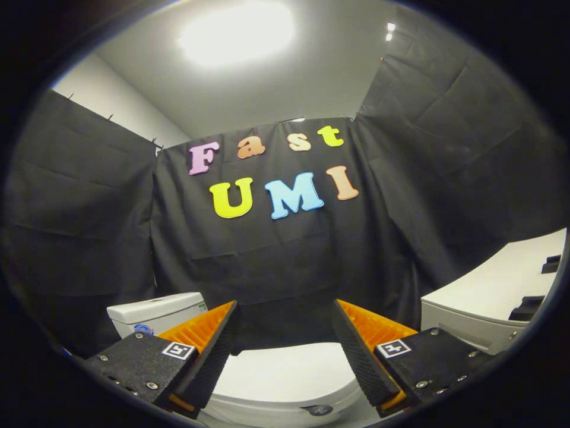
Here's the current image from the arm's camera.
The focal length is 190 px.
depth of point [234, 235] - 1.27 m
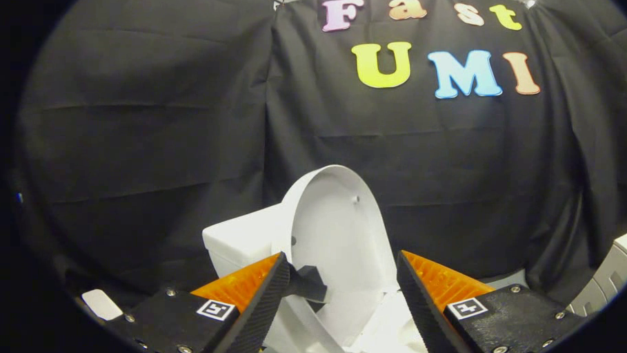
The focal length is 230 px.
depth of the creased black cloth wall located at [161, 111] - 0.81 m
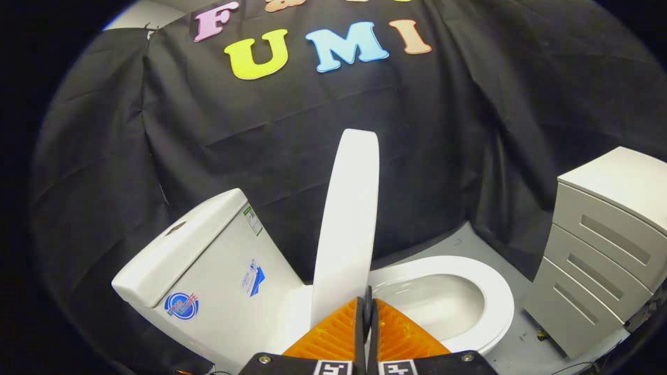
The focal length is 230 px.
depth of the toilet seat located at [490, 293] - 0.30 m
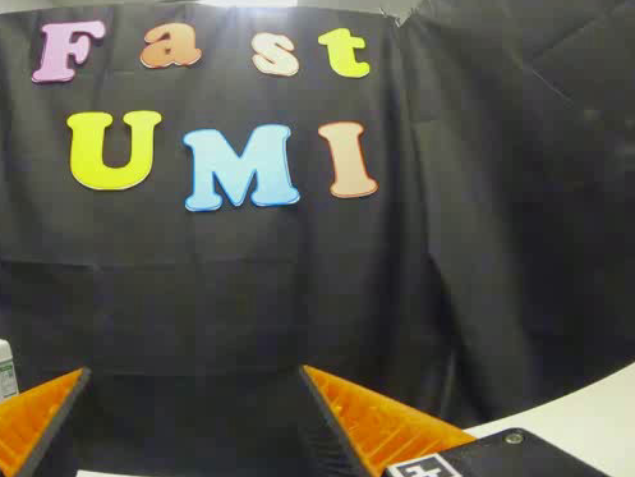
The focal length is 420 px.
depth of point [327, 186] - 1.38 m
